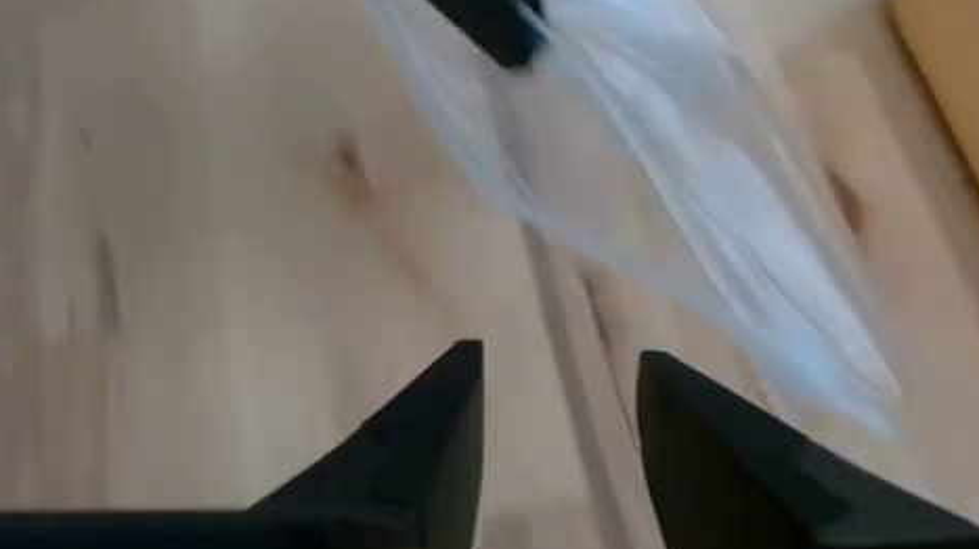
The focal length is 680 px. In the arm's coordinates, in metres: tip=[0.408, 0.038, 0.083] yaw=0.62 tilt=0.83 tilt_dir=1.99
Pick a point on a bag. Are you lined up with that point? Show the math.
Bag: at (669, 149)
Going straight down, the gripper lands at: (475, 456)
Gap right in the picture: about 0.068 m
Gap up in the picture: about 0.110 m
Picture right, in the arm's axes = (cos(yaw), sin(yaw)) = (cos(0.62), sin(0.62)) = (0.814, 0.581)
Picture up, in the arm's axes = (-sin(yaw), cos(yaw)) = (-0.581, 0.814)
Move = gap right * picture right + gap up * picture up = 0.068 * (0.814, 0.581) + 0.110 * (-0.581, 0.814) = (-0.009, 0.129) m
New position = tip + move = (0.408, 0.038) + (-0.009, 0.129) = (0.399, 0.167) m
Distance to move = sqrt((-0.009)^2 + 0.129^2) = 0.129 m
Lined up (within 0.02 m)? 0.129 >= 0.02, so no
